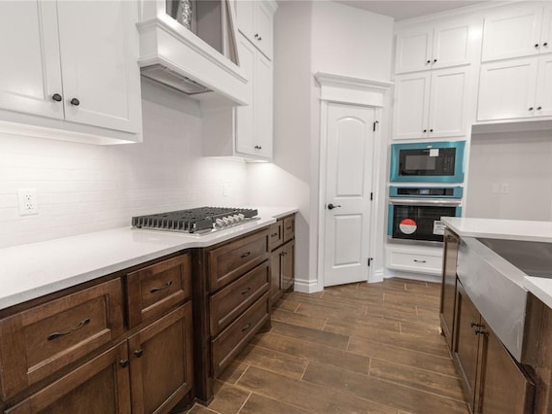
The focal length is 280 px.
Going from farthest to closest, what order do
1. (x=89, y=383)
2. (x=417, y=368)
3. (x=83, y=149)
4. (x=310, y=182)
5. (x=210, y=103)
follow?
(x=310, y=182) > (x=210, y=103) > (x=417, y=368) > (x=83, y=149) > (x=89, y=383)

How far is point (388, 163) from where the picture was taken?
3.54 meters

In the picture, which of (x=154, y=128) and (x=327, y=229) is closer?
(x=154, y=128)

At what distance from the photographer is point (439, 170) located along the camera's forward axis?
130 inches

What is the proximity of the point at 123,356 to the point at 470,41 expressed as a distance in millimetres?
4213

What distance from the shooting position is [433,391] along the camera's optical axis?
1.69m

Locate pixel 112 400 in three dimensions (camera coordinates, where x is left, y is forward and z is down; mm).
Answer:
(631, 1062, 745)

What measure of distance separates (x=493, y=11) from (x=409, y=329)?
3430 millimetres

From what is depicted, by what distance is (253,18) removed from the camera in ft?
8.29

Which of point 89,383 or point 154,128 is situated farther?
point 154,128

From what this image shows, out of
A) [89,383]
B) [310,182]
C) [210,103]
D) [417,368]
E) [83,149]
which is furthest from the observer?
[310,182]

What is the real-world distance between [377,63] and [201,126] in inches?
87.2

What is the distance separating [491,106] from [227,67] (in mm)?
2969

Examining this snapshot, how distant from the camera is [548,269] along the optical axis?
5.18ft

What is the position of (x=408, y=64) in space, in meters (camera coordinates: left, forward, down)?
(-1.57, 3.36, -1.69)

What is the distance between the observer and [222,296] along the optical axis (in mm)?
1619

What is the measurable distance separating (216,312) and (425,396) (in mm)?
1309

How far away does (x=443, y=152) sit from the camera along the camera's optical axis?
3.27 m

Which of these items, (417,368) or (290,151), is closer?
(417,368)

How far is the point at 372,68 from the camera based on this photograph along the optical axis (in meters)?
3.24

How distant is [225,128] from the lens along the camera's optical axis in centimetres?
236

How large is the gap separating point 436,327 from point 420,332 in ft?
0.64

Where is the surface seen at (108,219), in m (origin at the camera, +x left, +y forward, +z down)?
(1.03, 1.69, 0.07)
